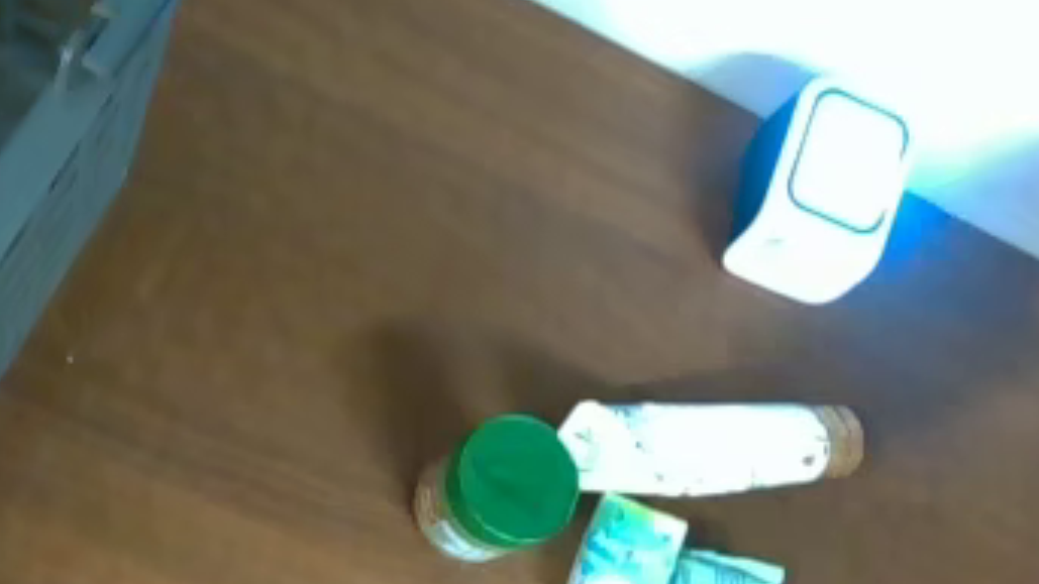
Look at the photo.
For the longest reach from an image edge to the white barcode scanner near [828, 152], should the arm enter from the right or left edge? Left
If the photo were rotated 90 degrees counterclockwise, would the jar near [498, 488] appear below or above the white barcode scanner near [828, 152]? Below
